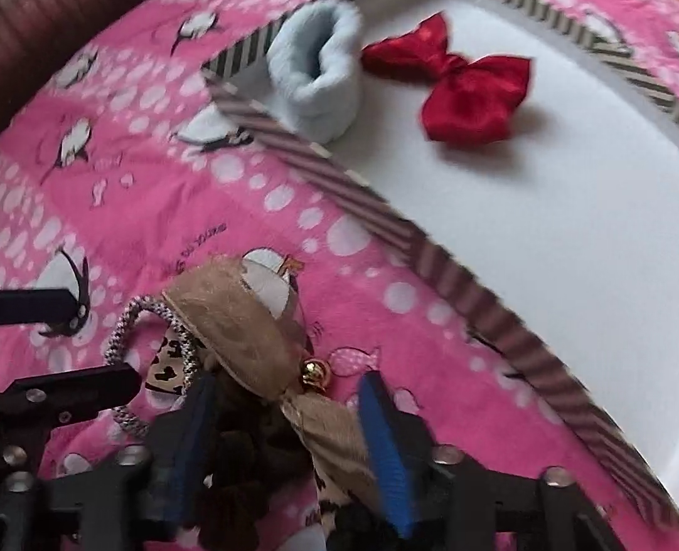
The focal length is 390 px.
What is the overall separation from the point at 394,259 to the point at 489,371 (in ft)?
0.208

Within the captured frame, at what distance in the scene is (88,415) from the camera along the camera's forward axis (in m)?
0.109

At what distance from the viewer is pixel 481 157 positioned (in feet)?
0.611

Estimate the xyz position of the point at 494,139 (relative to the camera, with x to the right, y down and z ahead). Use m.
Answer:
(0.080, -0.067, 0.175)

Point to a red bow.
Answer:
(458, 87)

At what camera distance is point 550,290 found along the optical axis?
15.9 cm

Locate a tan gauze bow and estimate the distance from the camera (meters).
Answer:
(251, 335), 0.126 meters

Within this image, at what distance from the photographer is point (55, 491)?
56 millimetres

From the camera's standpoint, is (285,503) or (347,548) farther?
(285,503)

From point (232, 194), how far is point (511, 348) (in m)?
0.146

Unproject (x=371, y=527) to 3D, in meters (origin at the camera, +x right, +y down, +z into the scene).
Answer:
(0.014, 0.083, 0.109)

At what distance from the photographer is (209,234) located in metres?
0.177

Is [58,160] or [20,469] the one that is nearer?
[20,469]

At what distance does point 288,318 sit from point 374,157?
0.299ft

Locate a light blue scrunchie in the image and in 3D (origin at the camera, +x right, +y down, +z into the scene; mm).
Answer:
[317,81], at (-7, -86, 157)

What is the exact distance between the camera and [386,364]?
15.1cm

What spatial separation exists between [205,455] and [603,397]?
0.536 feet

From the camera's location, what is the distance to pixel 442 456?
0.257ft

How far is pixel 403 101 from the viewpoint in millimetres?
203

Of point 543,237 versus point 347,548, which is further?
point 543,237

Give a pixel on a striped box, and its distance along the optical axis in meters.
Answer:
(433, 272), 0.148 meters
